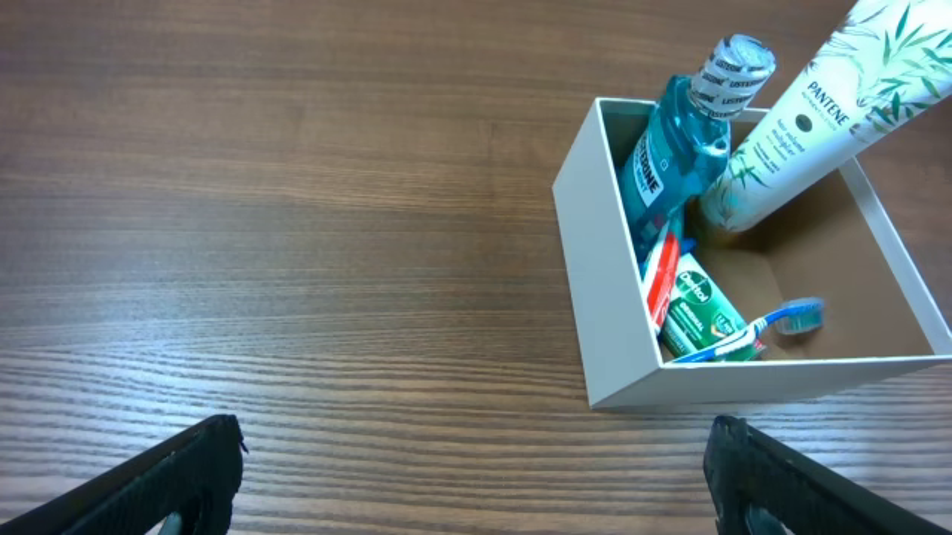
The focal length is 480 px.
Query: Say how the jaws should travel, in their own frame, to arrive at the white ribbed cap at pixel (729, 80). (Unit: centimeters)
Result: 13.1 cm right, 5.1 cm up, 19.3 cm forward
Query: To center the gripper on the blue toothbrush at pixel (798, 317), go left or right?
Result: Right
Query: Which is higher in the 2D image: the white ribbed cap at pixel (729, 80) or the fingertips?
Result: The white ribbed cap at pixel (729, 80)
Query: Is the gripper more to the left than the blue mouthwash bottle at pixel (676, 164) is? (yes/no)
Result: Yes
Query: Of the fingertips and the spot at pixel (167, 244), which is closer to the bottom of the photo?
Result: The fingertips
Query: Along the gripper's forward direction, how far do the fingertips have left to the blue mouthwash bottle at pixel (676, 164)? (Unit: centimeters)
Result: About 21.2 cm
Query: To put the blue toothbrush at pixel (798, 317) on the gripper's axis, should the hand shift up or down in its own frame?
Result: Down
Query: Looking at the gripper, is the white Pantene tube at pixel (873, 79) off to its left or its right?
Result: Right
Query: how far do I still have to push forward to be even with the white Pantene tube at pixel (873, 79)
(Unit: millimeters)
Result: About 212 mm
